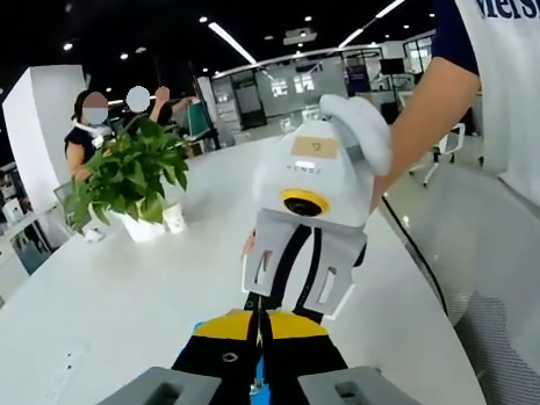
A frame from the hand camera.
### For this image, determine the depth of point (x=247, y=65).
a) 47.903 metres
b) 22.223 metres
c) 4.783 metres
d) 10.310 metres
c

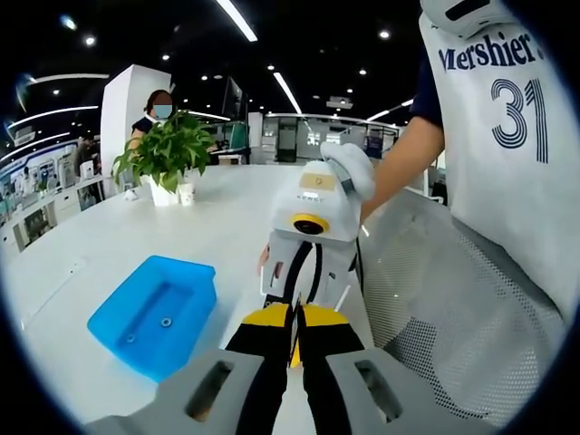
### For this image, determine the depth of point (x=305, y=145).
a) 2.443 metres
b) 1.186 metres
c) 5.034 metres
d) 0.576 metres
c

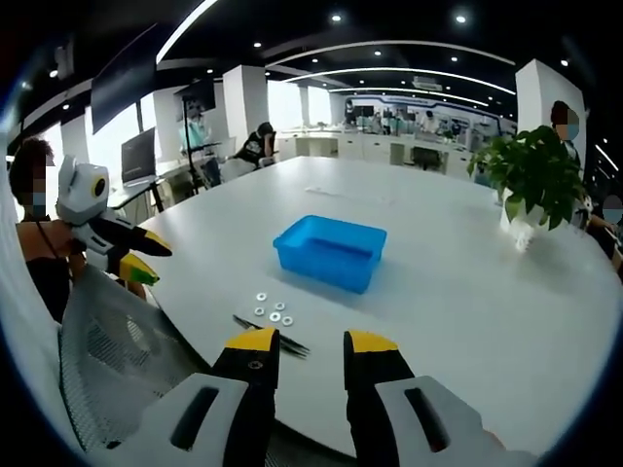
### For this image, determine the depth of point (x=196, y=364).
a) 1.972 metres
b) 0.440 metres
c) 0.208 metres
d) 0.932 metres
c

